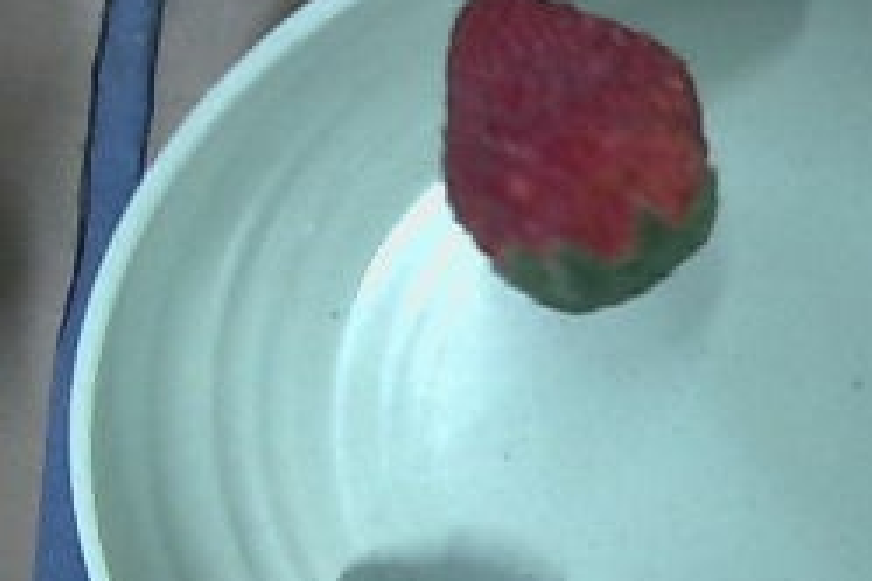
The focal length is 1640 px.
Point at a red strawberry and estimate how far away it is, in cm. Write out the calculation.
Pixel: (583, 180)
Endpoints: (579, 8), (579, 309)
Apparent size = 309 - 8 = 301 px
Physical size ≈ 3.6 cm
Depth = focal length × physical size / apparent size = 1640 × 3.6 / 301 = 19.6 cm
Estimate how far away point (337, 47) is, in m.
0.199
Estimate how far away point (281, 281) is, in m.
0.227
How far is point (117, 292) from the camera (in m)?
0.215
